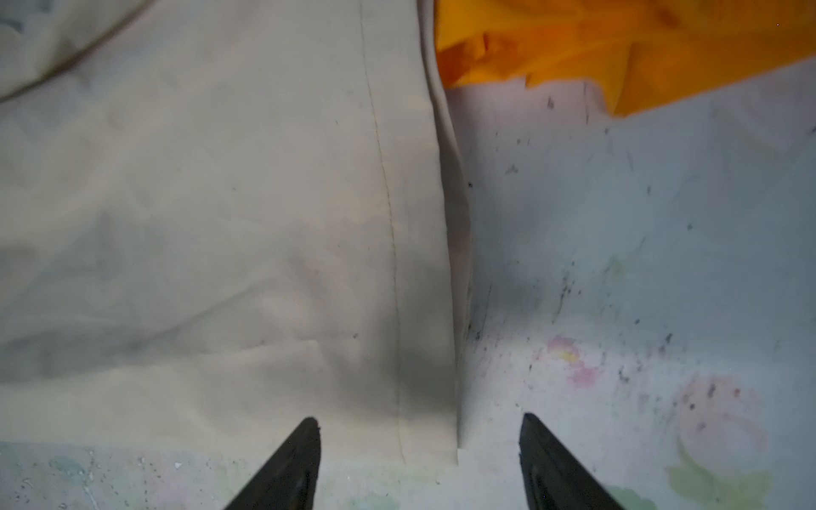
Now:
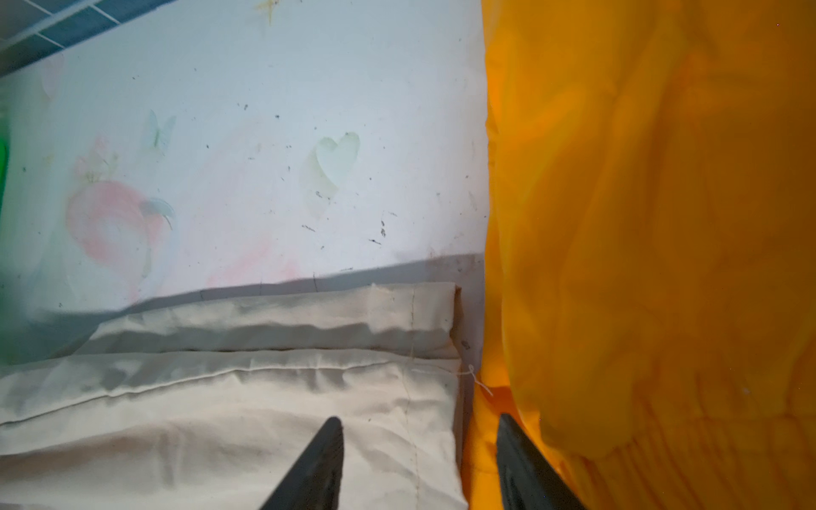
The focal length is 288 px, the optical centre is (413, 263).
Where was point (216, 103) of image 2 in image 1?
out of view
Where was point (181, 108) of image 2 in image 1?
out of view
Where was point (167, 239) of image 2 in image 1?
out of view
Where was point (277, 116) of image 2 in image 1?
out of view
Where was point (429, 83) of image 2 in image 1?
out of view
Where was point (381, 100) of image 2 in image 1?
out of view
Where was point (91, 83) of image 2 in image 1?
out of view
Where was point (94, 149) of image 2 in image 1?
out of view
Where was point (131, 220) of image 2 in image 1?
out of view
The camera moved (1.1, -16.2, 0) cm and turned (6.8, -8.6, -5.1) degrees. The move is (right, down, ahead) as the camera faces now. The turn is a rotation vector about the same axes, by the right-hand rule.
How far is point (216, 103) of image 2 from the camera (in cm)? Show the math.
In image 1: out of view, so can't triangulate
Depth ≈ 23.5 cm
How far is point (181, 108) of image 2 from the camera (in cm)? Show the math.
In image 1: out of view, so can't triangulate
Depth ≈ 25.1 cm
